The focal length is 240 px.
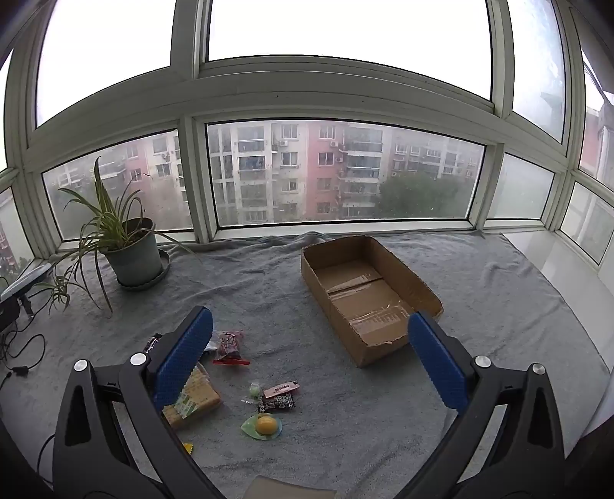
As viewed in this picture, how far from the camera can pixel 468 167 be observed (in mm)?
620

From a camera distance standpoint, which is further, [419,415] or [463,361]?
[419,415]

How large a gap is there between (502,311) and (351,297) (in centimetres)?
36.7

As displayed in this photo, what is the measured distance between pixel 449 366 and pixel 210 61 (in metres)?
0.60

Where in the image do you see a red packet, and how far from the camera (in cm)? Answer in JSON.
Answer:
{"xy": [228, 345], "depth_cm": 31.1}

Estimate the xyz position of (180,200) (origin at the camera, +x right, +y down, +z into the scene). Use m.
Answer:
(-0.340, -0.114, 0.556)

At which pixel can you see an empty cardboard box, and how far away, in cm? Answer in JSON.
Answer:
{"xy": [368, 295], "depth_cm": 44.9}

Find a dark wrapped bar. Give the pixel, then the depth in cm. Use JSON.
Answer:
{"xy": [276, 402], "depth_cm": 26.3}

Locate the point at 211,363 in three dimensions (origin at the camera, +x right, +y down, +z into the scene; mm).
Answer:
(-150, 187, 312)

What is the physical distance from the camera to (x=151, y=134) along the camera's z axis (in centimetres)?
44.4

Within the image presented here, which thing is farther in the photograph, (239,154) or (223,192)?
(223,192)

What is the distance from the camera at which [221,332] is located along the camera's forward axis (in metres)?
0.36

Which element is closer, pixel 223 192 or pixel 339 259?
pixel 339 259

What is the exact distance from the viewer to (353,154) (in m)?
0.57

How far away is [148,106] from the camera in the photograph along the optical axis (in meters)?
0.35

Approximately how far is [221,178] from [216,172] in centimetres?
2.2

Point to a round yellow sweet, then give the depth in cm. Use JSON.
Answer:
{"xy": [265, 425], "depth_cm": 22.7}

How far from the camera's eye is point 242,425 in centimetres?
23.0

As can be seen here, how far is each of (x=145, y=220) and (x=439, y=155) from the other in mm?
815

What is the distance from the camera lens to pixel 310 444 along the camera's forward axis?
0.22m

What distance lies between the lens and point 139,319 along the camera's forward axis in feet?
1.18
